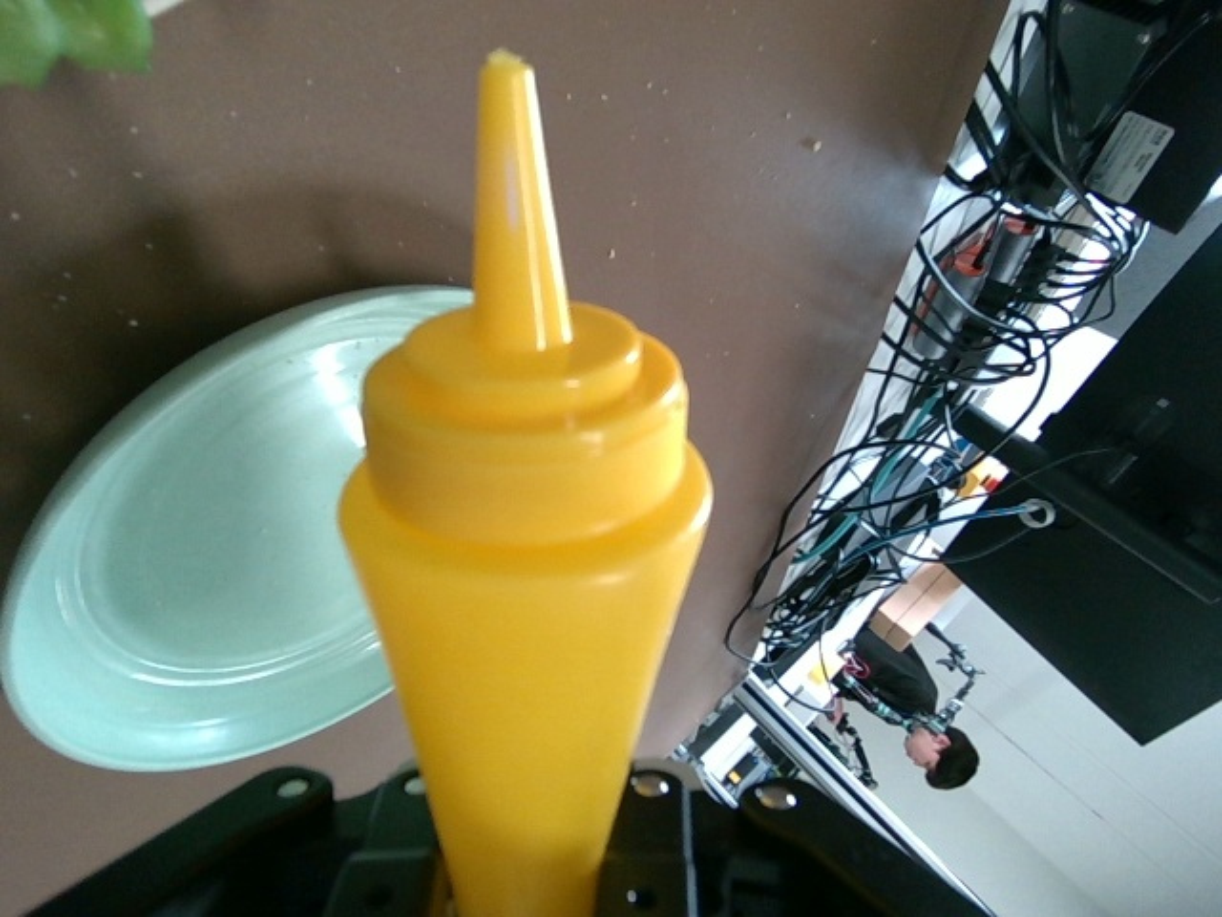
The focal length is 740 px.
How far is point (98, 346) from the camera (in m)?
0.171
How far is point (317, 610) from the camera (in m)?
0.285
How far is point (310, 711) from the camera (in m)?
0.298
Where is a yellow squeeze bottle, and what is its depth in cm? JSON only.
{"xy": [527, 497], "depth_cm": 7.2}
